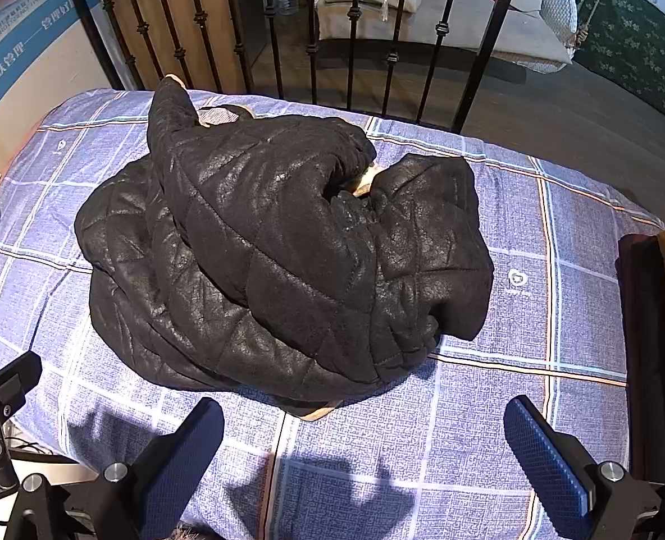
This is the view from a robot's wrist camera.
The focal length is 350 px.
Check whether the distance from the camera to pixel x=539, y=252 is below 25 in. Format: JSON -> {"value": true}
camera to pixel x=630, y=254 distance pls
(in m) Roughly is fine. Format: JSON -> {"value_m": 0.36}
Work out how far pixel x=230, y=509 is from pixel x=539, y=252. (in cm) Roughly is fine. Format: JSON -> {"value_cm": 44}
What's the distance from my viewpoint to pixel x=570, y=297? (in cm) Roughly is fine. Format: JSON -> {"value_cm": 34}
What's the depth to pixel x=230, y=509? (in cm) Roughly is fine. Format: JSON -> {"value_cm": 25}
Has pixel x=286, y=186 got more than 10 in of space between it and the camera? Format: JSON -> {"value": false}
